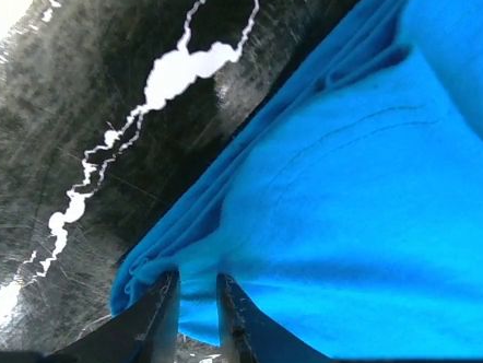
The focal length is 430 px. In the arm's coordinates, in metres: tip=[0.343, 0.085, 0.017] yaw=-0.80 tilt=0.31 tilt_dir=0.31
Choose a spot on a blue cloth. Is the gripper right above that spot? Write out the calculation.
Blue cloth: at (375, 210)
Going straight down, the gripper lands at: (194, 286)
Offset right in the picture: about 0.060 m
Offset up in the picture: about 0.027 m
Picture right, in the arm's axes = (cos(yaw), sin(yaw)) = (cos(-0.80), sin(-0.80)) = (0.697, -0.717)
Picture up, in the arm's axes = (-sin(yaw), cos(yaw)) = (0.717, 0.697)
Move = offset right * picture right + offset up * picture up = 0.060 * (0.697, -0.717) + 0.027 * (0.717, 0.697) = (0.061, -0.024) m
Target = tip + move = (0.343, 0.085) + (0.061, -0.024) = (0.404, 0.061) m
Length of the move = sqrt(0.061^2 + (-0.024)^2) = 0.066 m
Lined up (within 0.02 m)? 0.066 >= 0.02, so no
